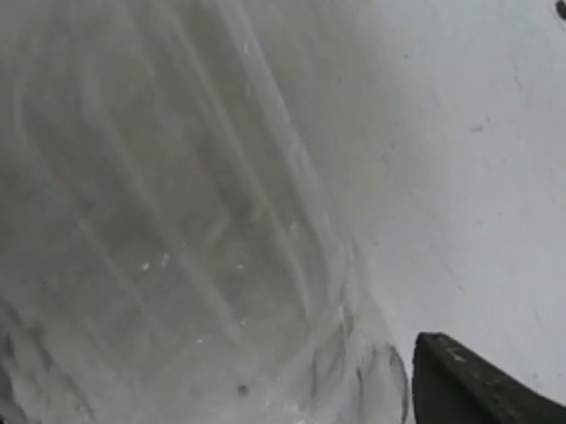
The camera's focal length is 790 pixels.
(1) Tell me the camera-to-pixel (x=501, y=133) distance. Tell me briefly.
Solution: Pixel (x=501, y=133) lies at roughly 0.156 m from the camera.
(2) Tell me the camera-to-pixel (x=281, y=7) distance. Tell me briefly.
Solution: Pixel (x=281, y=7) lies at roughly 0.137 m from the camera.
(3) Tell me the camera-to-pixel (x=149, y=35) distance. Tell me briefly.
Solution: Pixel (x=149, y=35) lies at roughly 0.135 m from the camera.
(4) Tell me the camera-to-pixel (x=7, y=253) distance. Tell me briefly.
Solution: Pixel (x=7, y=253) lies at roughly 0.155 m from the camera.
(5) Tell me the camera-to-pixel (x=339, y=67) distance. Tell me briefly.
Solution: Pixel (x=339, y=67) lies at roughly 0.145 m from the camera.
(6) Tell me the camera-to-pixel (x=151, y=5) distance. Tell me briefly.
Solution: Pixel (x=151, y=5) lies at roughly 0.132 m from the camera.
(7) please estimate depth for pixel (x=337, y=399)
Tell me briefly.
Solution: Measured from the camera, pixel (x=337, y=399) is 0.185 m away.
